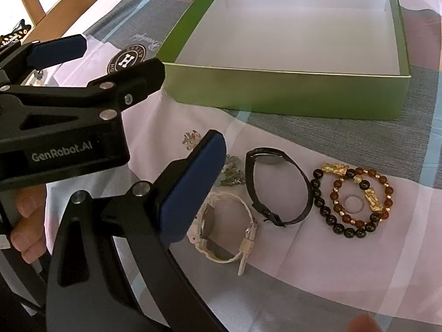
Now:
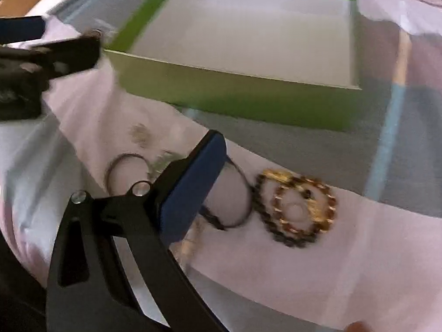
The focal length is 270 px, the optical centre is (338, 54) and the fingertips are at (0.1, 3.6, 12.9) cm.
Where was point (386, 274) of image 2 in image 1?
out of view
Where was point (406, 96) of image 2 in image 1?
out of view
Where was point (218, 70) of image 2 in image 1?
[267, 71]
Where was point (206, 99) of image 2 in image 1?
[257, 101]
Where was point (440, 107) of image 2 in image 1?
out of view
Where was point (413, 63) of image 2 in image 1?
out of view
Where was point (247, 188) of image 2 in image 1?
[305, 184]
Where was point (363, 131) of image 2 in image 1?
[414, 120]
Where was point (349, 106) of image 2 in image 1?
[399, 96]
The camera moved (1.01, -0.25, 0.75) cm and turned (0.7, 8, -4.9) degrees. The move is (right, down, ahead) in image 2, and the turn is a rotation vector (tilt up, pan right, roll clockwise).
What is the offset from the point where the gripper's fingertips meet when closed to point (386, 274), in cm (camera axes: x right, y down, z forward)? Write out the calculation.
Match in image 1: out of view, so can't triangulate
Depth by eye ≈ 17.4 cm
Right of the camera ≈ 4.2 cm
Down from the camera ≈ 19.2 cm
From the fingertips = (right, down, depth) - fingertips = (4.2, 19.2, 17.4) - (0.1, 3.6, 12.9) = (4.1, 15.6, 4.5) cm
Between the fingers? no
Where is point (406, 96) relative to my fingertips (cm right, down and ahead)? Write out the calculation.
Match in image 1: out of view, so can't triangulate
Depth by eye ≈ 32.7 cm
Right of the camera ≈ 8.5 cm
Down from the camera ≈ 5.3 cm
From the fingertips = (right, down, depth) - fingertips = (8.5, 5.3, 32.7) - (0.1, 3.6, 12.9) = (8.4, 1.7, 19.8) cm
Between the fingers? no
